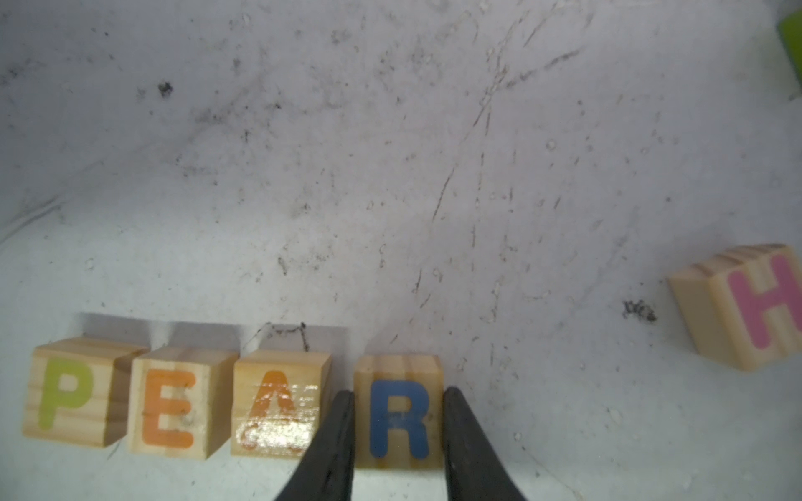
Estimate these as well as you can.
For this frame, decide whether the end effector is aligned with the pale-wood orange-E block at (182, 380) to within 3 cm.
No.
